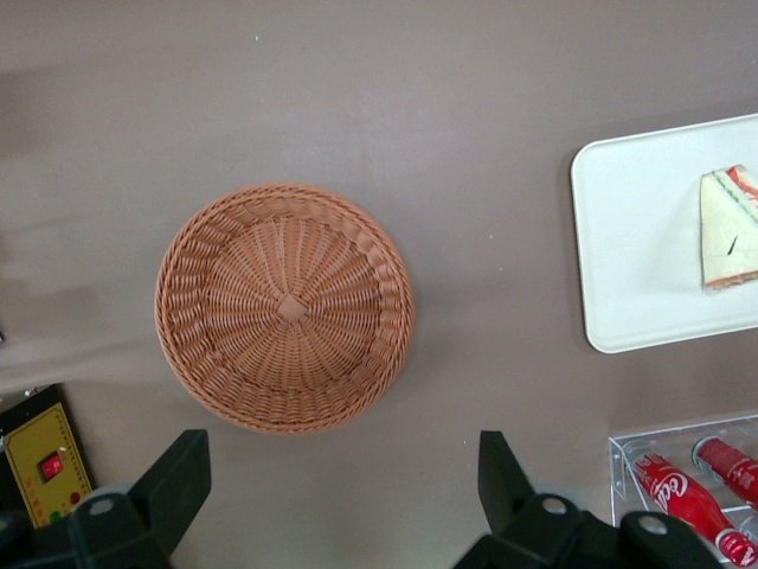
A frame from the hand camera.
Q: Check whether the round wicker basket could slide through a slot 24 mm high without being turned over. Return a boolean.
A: False
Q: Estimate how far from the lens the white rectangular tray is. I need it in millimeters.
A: 564 mm.
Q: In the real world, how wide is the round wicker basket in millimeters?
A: About 288 mm.
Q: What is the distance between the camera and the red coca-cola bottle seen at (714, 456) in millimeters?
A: Roughly 599 mm from the viewpoint.
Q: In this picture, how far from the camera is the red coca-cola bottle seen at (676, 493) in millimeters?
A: Depth: 518 mm.
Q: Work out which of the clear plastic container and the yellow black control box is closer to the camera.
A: The yellow black control box is in front.
